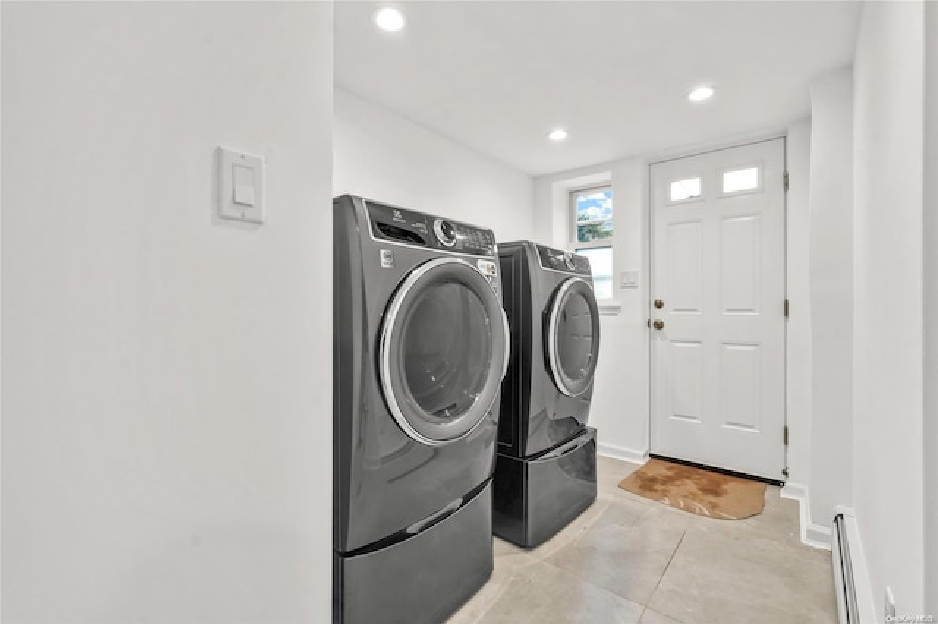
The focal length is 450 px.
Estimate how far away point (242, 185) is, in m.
0.743
